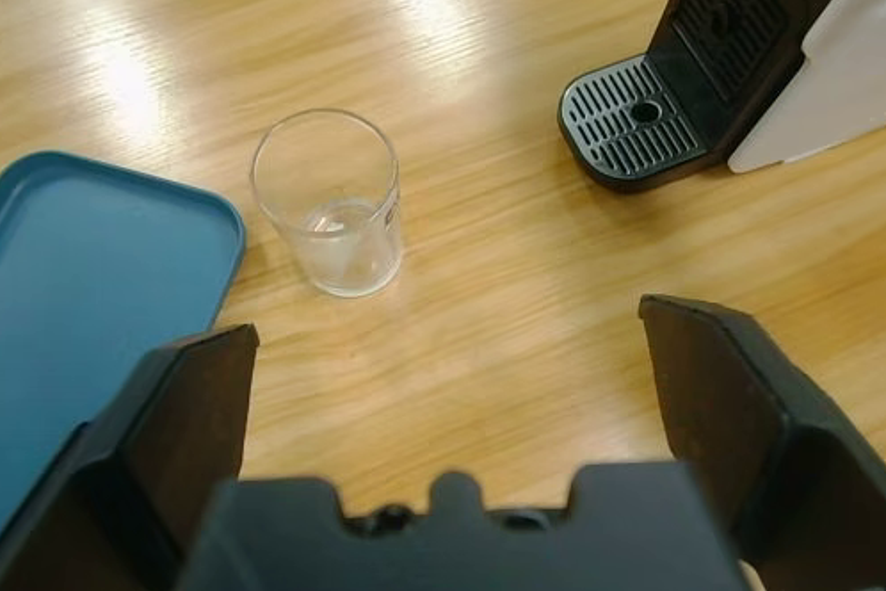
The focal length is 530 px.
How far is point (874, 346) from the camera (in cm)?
32.5
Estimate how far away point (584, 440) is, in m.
0.309
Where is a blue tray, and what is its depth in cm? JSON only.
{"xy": [86, 264], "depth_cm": 33.2}
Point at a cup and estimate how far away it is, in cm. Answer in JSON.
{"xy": [324, 170], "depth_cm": 32.5}
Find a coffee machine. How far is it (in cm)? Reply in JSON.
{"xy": [817, 24], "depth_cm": 23.4}
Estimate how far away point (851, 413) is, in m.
0.314
